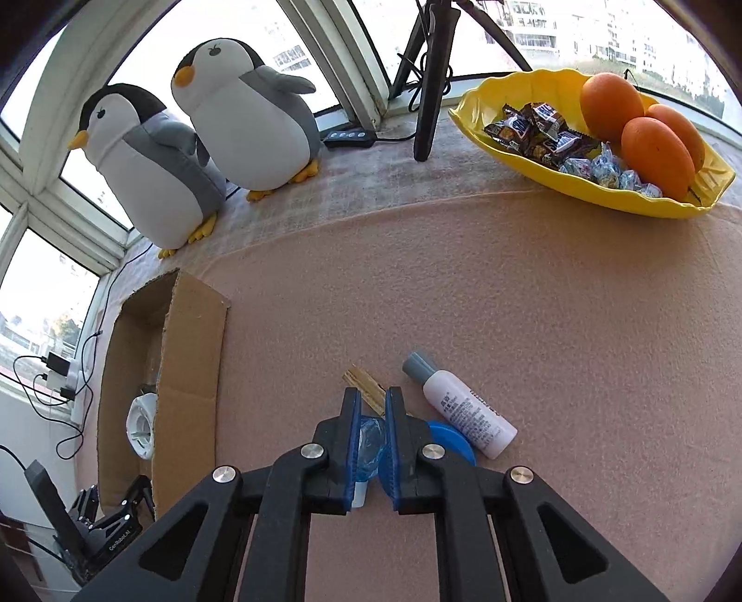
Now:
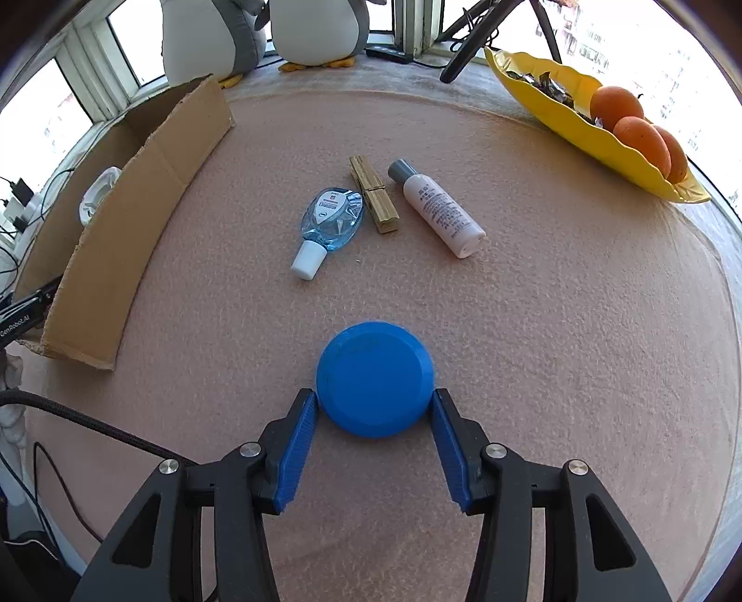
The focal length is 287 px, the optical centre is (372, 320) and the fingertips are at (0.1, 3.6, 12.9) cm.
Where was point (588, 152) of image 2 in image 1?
[607, 207]
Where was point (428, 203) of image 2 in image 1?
[453, 416]
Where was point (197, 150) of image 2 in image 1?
[207, 358]
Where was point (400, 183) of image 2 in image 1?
[418, 383]
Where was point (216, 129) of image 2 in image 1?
[215, 323]
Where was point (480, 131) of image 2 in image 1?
[485, 238]
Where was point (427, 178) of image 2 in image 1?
[446, 378]
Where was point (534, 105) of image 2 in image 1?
[533, 174]
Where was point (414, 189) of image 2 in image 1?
[435, 397]
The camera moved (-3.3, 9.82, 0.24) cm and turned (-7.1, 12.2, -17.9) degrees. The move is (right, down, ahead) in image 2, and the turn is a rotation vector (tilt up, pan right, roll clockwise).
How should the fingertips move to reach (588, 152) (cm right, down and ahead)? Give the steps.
In image 1: (607, 207)
Lens distortion: too large to triangulate
Depth by eye ≈ 16.3 cm
Right of the camera ≈ 18.9 cm
Down from the camera ≈ -14.7 cm
Offset = (right, down, depth) − fingertips = (18.9, -14.7, 16.3) − (0.1, 3.6, 12.9) = (18.8, -18.3, 3.4) cm
Between the fingers? no
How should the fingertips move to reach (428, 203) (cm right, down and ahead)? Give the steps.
In image 1: (453, 416)
Lens distortion: too large to triangulate
Depth by eye ≈ 13.9 cm
Right of the camera ≈ 2.9 cm
Down from the camera ≈ -6.1 cm
Offset = (right, down, depth) − fingertips = (2.9, -6.1, 13.9) − (0.1, 3.6, 12.9) = (2.8, -9.7, 1.0) cm
Between the fingers? no
